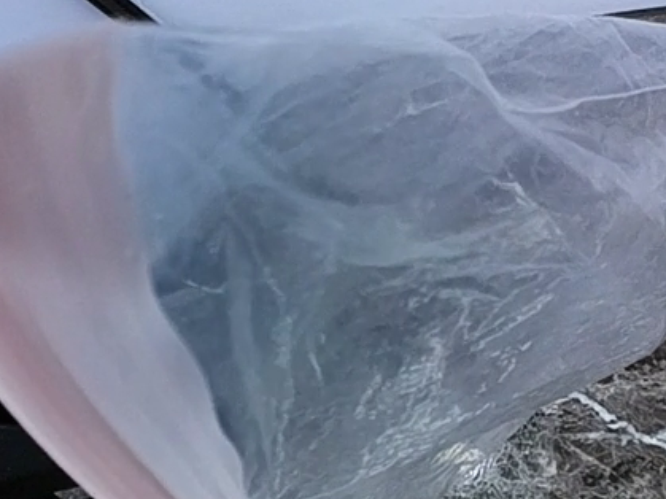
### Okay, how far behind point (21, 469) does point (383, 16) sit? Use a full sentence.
Along the optical axis, point (383, 16) is offset behind point (21, 469) by 499 mm.

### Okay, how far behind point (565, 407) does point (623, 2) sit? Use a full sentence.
Along the optical axis, point (623, 2) is offset behind point (565, 407) by 131 mm.

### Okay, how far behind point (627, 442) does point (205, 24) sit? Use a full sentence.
Along the optical axis, point (205, 24) is offset behind point (627, 442) by 444 mm.

